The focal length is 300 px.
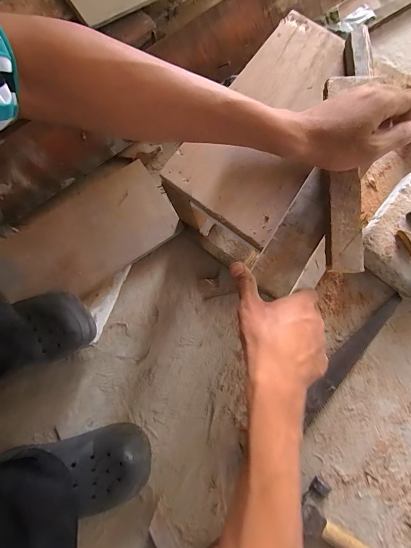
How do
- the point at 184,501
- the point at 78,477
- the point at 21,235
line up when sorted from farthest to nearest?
the point at 21,235, the point at 184,501, the point at 78,477

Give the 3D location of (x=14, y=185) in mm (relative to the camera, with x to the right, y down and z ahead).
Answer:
(-352, -166, 566)

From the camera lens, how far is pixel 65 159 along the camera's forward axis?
1.897 feet

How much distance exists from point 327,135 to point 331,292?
1.239 feet

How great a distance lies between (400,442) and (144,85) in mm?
669

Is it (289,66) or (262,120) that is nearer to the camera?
(262,120)

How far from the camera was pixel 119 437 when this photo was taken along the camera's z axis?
51.3 centimetres

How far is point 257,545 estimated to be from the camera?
20.2 centimetres

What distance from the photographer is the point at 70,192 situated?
60.9 centimetres

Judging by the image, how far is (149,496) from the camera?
0.539 metres

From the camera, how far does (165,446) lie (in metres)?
0.552

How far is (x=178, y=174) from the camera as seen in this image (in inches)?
15.66

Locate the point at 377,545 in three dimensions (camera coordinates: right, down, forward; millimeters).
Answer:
(288, 449, 514)

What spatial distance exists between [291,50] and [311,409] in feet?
1.910

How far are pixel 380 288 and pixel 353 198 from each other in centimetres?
31.9

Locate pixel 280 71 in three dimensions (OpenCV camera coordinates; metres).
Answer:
(0.110, -0.298, 0.418)

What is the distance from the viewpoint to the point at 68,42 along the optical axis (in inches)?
8.35

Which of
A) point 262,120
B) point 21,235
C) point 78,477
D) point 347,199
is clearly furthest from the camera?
point 21,235

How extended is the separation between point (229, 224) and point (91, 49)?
9.03 inches

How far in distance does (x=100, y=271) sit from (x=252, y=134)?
41.0 centimetres

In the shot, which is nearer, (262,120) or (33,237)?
(262,120)

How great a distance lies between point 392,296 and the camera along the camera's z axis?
0.569 metres

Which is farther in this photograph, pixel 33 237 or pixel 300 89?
pixel 33 237
